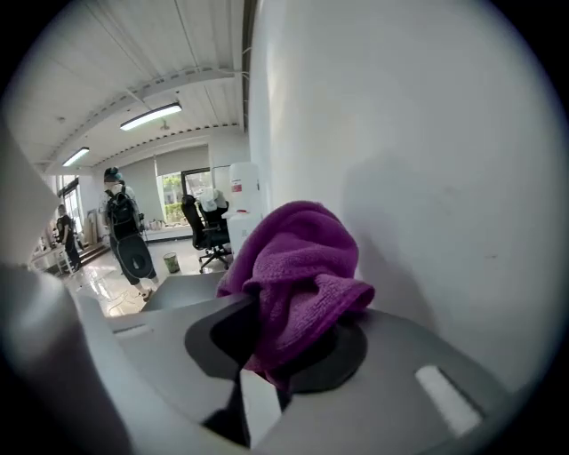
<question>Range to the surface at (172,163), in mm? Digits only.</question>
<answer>3212</answer>
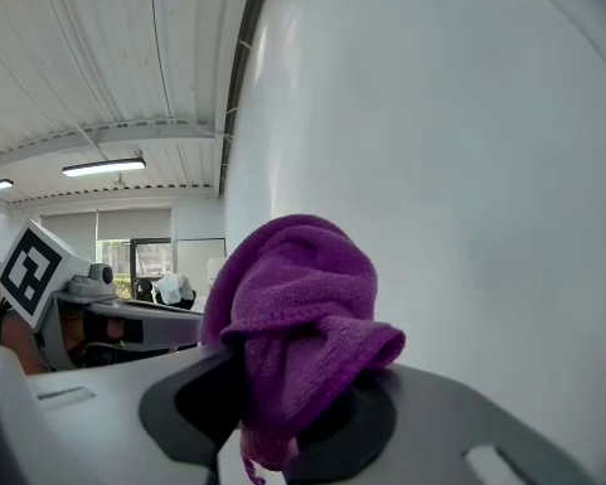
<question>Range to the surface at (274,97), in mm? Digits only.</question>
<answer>615</answer>
